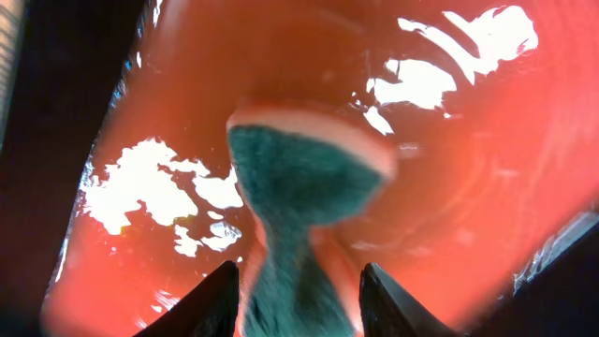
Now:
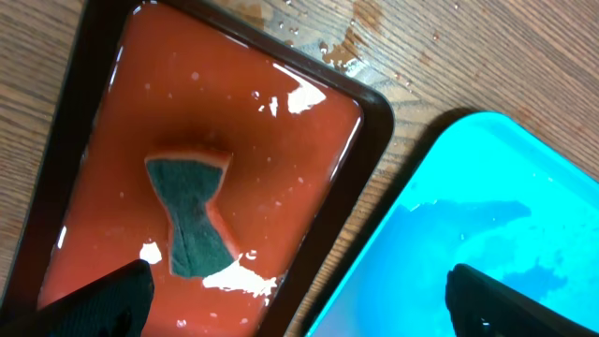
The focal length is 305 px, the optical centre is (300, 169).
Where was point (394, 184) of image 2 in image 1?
out of view
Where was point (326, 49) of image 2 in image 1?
out of view
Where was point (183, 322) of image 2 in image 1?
out of view
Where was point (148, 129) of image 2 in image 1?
[241, 60]
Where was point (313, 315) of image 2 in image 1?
out of view
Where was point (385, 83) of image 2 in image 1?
out of view
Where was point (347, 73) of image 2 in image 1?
out of view
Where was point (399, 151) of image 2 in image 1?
out of view
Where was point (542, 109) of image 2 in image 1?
out of view
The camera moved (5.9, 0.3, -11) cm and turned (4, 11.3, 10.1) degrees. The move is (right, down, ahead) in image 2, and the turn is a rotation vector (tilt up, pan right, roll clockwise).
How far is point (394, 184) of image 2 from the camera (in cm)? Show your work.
In image 1: out of view, so can't triangulate
Estimated depth ≈ 26.3 cm
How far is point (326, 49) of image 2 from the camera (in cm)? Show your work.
In image 1: out of view, so can't triangulate
Estimated depth ≈ 21.8 cm
